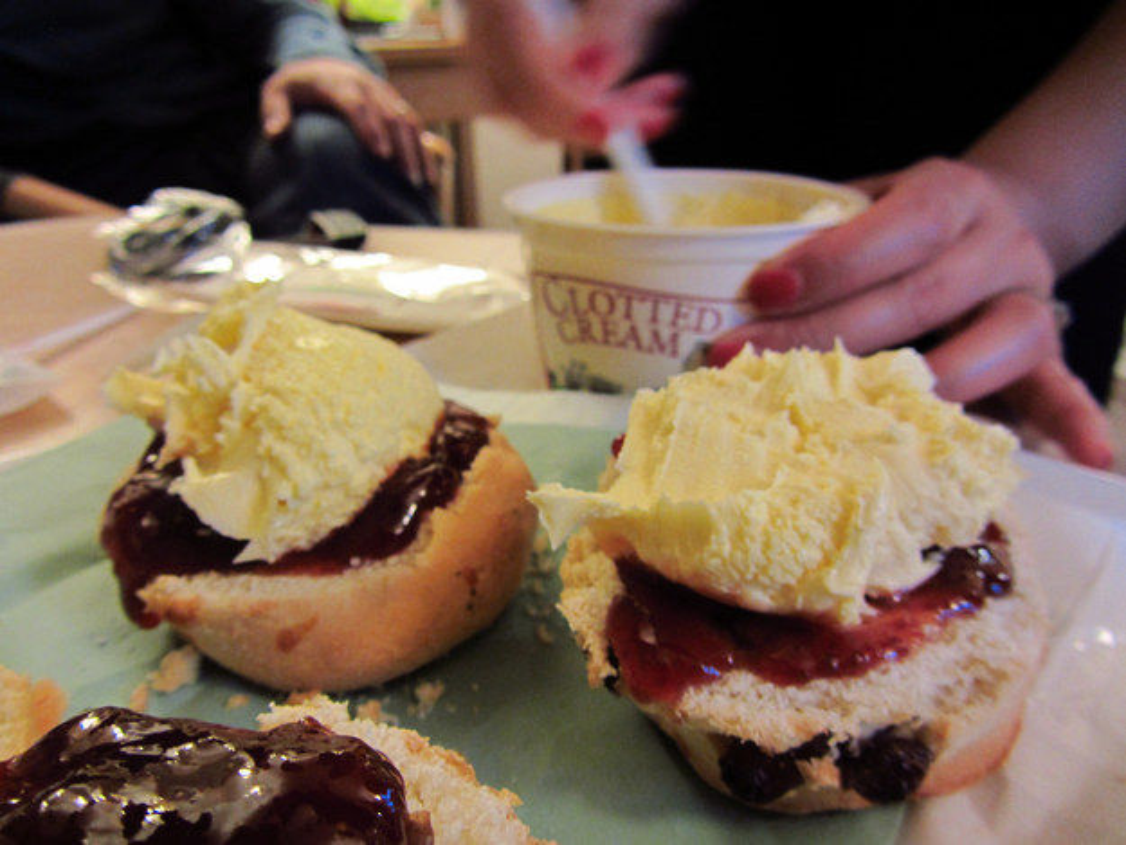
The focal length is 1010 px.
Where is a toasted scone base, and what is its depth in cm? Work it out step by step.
Position in the image: (845, 710)
Opposite edges: (590, 674), (1022, 703)
Span in the image = √((1022 - 590)² + (703 - 674)²) = 433 px
Physical span ≈ 6.2 cm
Distance from the camera = focal length · physical span / span in the image = 1010 · 6.2 / 433 = 14.5 cm
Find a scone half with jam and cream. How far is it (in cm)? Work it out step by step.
Position in the image: (809, 581)
Opposite edges: (618, 444), (1018, 728)
Span in the image = √((1018 - 618)² + (728 - 444)²) = 491 px
Physical span ≈ 7.1 cm
Distance from the camera = focal length · physical span / span in the image = 1010 · 7.1 / 491 = 14.6 cm
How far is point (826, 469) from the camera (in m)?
0.147
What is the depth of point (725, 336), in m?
0.201
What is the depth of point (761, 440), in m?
0.153
